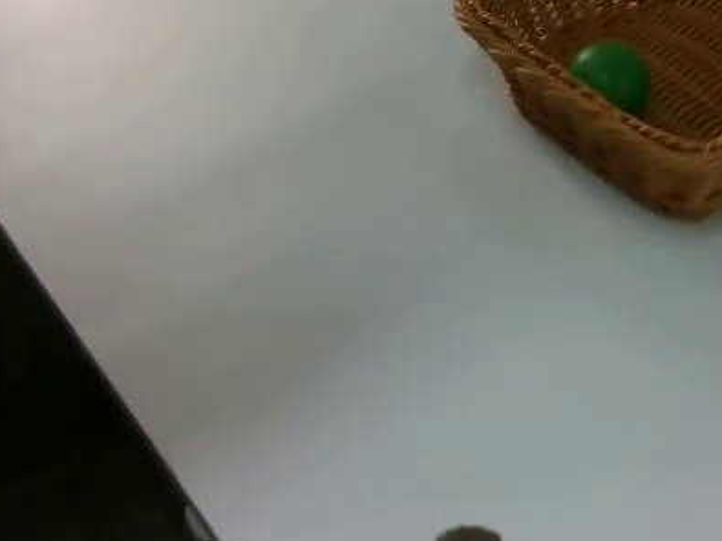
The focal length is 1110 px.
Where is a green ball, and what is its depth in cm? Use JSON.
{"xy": [607, 64], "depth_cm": 54.8}
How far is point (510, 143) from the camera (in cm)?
58.6
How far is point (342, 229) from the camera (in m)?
0.550
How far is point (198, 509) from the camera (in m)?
0.450
